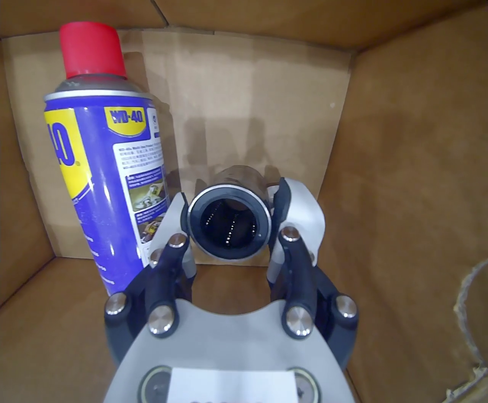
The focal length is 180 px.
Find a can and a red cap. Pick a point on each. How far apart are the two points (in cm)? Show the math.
Can: pixel (102, 123), depth ≈ 9.3 cm
Red cap: pixel (90, 46), depth ≈ 9.1 cm
Difference in the image plane ≈ 4.5 cm
Depth difference = 9.3 - 9.1 = 0.2 cm
Distance = sqrt(difference in the image plane^2 + depth difference^2) = sqrt(4.5^2 + 0.2^2) = 4.5 cm
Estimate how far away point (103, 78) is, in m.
0.095
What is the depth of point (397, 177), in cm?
9.9
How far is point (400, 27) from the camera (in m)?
0.090
